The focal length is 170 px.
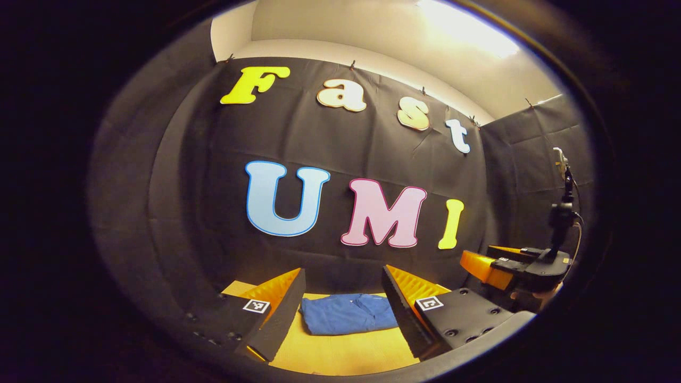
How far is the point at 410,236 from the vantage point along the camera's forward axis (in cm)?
64.3

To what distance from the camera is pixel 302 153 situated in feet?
1.850

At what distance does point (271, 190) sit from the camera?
0.545 metres

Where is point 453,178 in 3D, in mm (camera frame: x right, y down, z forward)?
(539, -95, 678)

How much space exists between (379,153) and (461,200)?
0.506 meters

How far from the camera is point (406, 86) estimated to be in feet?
2.123

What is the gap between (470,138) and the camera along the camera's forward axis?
2.275ft

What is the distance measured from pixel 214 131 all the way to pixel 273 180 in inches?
14.91

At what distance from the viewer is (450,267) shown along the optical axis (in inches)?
27.38

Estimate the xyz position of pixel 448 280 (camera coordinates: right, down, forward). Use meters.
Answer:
(0.612, 0.537, 0.699)

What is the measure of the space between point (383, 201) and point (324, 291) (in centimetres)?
47.9

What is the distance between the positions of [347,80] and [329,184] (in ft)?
1.784

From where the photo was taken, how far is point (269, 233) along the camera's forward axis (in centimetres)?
54.7

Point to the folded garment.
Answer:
(348, 314)

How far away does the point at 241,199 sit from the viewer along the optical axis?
535 mm
